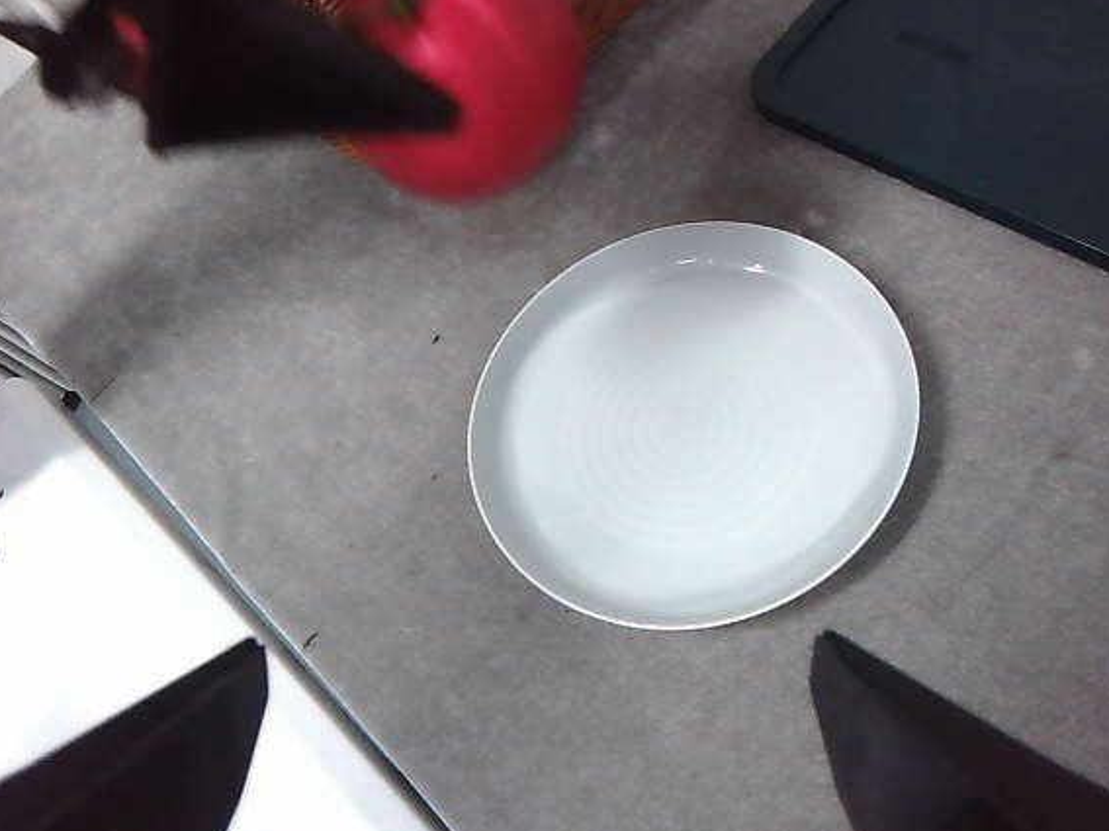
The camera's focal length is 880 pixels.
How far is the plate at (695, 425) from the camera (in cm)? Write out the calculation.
Actual size ≈ 18.6 cm
Edges: (474, 499), (912, 353)
Size in the image = √((912 - 474)² + (499 - 353)²) = 462 px
Depth = focal length × actual size / size in the image = 880 × 18.6 / 462 = 35.4 cm
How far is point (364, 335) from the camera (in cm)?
46.2
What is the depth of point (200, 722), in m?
0.10
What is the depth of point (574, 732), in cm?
34.3
